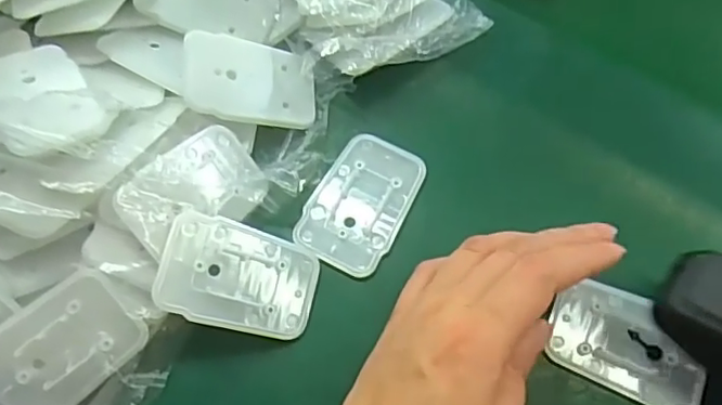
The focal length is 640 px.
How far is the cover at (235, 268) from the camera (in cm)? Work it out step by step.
Endpoints: (161, 257), (314, 296)
Actual span ≈ 7.0 cm
Apparent span = √((314 − 161)² + (296 − 257)²) = 158 px
Depth = focal length × actual span ÷ apparent span = 640 × 7.0 ÷ 158 = 28.4 cm
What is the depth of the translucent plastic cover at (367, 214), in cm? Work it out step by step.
Endpoints: (389, 143), (328, 264)
Actual span ≈ 6.6 cm
Apparent span = √((389 − 328)² + (264 − 143)²) = 136 px
Depth = focal length × actual span ÷ apparent span = 640 × 6.6 ÷ 136 = 31.1 cm
